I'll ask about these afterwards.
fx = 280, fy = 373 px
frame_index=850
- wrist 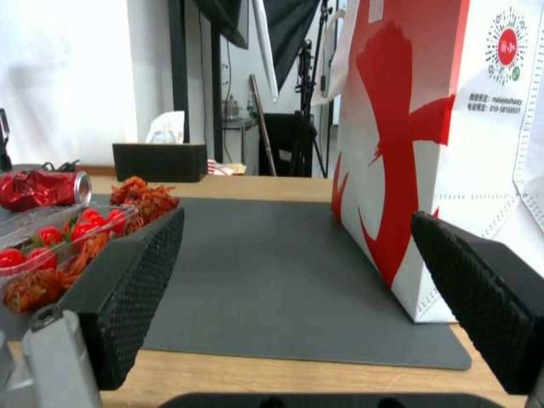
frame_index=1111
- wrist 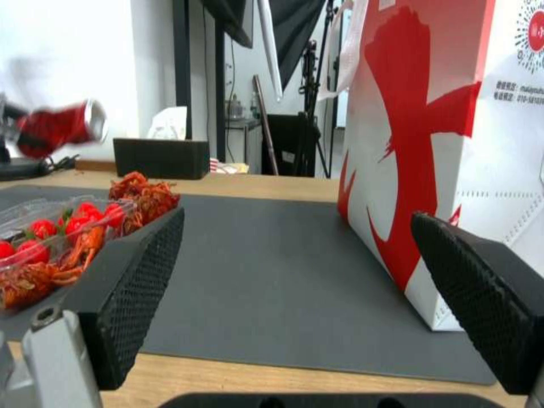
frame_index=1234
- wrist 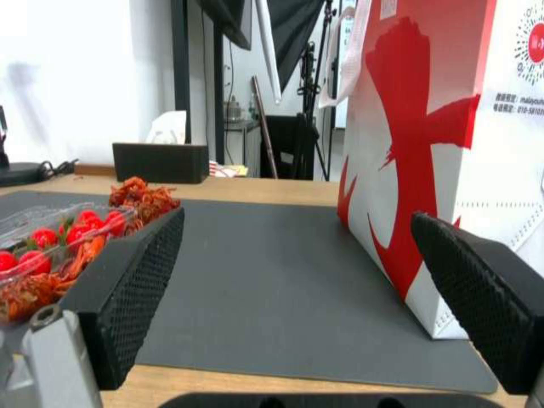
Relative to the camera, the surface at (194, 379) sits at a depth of 209 mm.
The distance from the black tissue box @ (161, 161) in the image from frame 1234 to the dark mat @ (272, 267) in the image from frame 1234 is 495 mm.
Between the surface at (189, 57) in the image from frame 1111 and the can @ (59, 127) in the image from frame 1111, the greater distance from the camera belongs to the surface at (189, 57) in the image from frame 1111.
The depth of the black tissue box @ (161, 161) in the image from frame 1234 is 727 mm.
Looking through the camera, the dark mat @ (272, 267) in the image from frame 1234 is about 357 mm away.
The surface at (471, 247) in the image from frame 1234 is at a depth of 87 mm.
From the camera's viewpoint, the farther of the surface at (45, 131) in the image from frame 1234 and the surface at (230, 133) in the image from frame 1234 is the surface at (230, 133) in the image from frame 1234.
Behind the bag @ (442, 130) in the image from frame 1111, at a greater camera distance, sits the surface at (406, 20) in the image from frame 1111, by 34 mm.
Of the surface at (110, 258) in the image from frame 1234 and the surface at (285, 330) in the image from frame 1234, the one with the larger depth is the surface at (285, 330) in the image from frame 1234.
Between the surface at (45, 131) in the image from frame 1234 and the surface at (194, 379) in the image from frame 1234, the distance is 937 mm.
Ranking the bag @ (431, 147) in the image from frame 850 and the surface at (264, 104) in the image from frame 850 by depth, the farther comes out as the surface at (264, 104) in the image from frame 850.
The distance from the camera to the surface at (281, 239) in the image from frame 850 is 433 mm.
